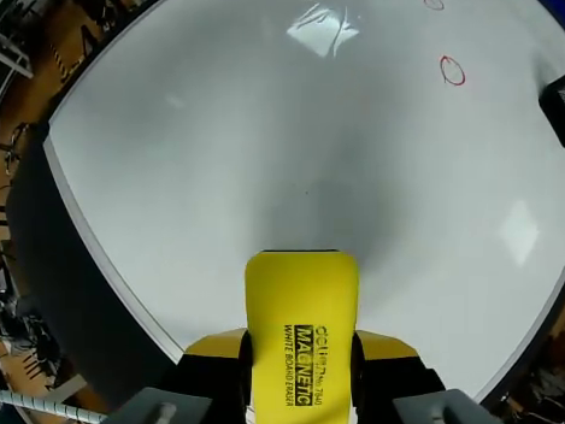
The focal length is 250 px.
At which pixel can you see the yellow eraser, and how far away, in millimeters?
(300, 314), 91 millimeters

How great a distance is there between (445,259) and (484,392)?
0.171 metres

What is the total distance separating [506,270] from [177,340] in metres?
0.293

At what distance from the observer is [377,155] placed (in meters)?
0.174

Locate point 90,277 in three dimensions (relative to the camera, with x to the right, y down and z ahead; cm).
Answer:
(-18.6, 6.0, 18.8)

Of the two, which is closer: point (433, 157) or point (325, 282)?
point (325, 282)

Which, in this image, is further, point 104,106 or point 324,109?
point 104,106

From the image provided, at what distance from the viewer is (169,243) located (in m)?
0.182

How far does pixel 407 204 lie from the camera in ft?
0.557

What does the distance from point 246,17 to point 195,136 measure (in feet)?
0.440

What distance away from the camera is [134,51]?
0.203m

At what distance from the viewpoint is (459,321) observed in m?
0.158

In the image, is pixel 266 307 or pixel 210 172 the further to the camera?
pixel 210 172

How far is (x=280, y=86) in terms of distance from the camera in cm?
18.4

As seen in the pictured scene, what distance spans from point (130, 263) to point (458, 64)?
353 mm

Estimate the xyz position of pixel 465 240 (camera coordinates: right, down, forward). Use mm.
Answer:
(145, 21, 163)

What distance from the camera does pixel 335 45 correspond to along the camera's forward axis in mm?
184

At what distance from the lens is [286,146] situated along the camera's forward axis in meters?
0.180
